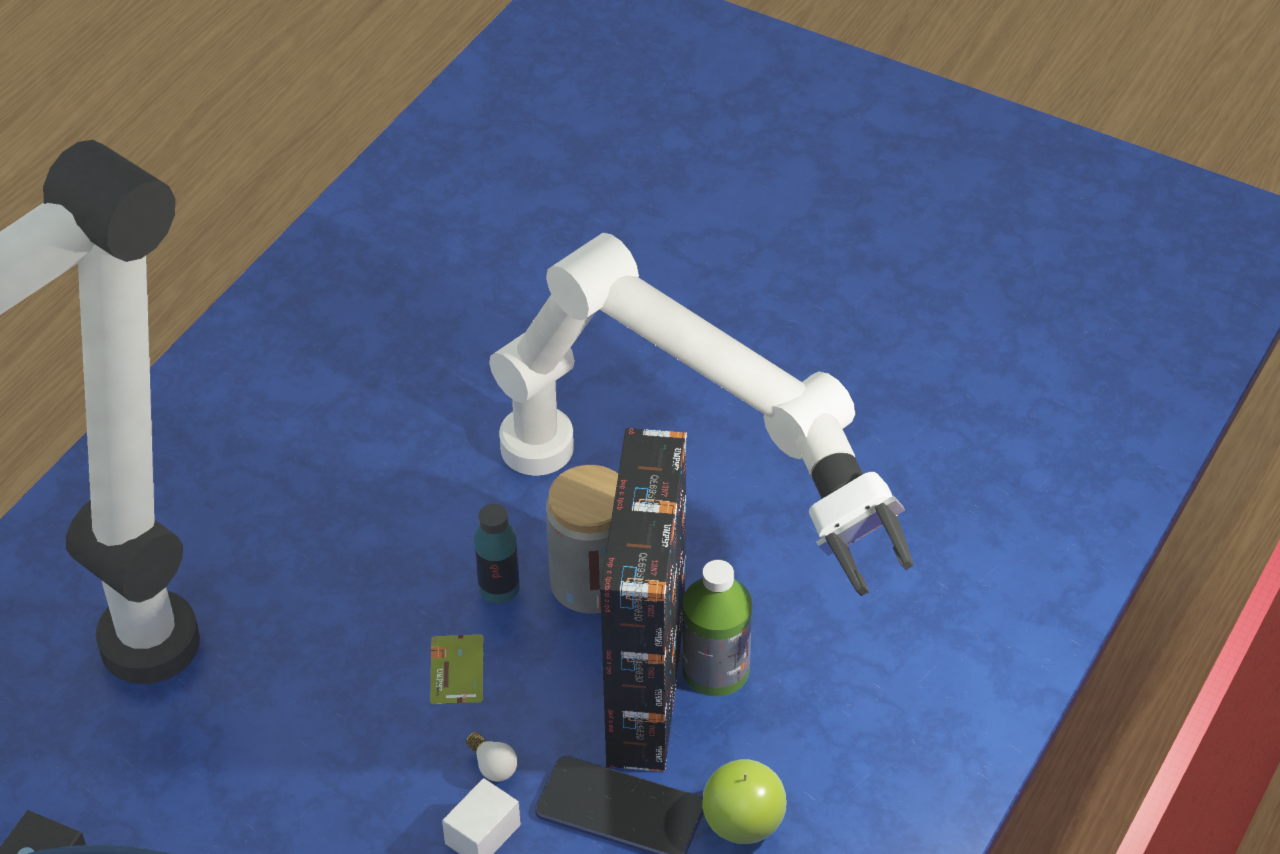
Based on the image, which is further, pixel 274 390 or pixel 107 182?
pixel 274 390

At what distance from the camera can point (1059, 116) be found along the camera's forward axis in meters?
4.14

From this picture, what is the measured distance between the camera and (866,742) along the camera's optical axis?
94.70 inches

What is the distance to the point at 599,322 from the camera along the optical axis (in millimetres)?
2805

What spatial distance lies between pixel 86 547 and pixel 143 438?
156 millimetres

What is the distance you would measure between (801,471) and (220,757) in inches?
27.79

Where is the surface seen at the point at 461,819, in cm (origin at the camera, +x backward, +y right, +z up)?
(-229.8, -17.1, -37.6)

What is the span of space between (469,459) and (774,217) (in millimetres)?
526

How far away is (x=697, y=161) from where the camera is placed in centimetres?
299.3

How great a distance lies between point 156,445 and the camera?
2.68 metres

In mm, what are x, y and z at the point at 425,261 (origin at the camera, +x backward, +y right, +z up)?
(-2877, -257, 198)

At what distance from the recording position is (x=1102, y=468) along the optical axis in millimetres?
2647

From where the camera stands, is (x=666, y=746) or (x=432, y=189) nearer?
(x=666, y=746)

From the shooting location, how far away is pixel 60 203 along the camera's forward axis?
82.20 inches

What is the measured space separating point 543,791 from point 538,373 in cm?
45.1

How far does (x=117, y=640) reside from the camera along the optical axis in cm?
245.6

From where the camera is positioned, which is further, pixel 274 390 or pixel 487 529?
pixel 274 390
